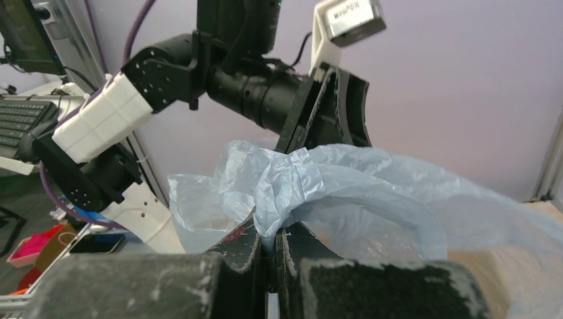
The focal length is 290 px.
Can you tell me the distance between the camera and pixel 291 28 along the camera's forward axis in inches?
22.60

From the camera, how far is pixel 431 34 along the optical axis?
56.1 cm

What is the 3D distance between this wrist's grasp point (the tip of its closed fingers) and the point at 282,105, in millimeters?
112

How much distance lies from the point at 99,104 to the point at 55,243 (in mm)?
793

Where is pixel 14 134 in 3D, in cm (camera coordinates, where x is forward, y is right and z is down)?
(62.5, -58.9, -5.9)

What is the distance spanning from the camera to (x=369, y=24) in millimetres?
211

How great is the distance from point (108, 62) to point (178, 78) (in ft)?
1.651

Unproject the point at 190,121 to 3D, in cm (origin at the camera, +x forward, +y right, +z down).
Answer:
(70.3, -22.3, -9.7)

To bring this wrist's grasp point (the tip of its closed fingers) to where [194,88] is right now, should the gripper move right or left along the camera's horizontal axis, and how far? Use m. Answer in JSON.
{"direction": "left", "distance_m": 0.078}

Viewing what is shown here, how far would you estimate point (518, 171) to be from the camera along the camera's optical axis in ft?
2.325

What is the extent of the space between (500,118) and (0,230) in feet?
10.954

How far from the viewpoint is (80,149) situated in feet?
1.195

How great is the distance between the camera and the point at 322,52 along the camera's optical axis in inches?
8.64

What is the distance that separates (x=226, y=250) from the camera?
79 mm

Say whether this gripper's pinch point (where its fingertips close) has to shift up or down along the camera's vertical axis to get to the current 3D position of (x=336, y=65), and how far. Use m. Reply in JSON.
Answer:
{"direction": "up", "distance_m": 0.098}

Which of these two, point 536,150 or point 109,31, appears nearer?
point 109,31

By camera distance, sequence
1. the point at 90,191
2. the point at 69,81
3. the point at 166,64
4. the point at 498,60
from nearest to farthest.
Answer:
the point at 166,64 → the point at 90,191 → the point at 498,60 → the point at 69,81

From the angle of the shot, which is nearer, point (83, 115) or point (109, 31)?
point (83, 115)

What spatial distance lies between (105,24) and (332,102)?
61.6cm

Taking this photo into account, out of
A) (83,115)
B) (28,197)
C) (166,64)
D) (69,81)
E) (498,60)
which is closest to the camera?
(166,64)

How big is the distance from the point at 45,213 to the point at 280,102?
305.3cm

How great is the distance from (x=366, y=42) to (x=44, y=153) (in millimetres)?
573

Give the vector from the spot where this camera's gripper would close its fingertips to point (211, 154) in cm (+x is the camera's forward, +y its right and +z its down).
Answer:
(60.1, -17.9, -3.9)

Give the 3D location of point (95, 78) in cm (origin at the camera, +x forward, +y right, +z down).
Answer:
(64.1, -41.9, -18.8)

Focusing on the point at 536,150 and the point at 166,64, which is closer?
the point at 166,64

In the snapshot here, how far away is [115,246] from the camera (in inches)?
31.44

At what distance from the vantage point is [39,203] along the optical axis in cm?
260.4
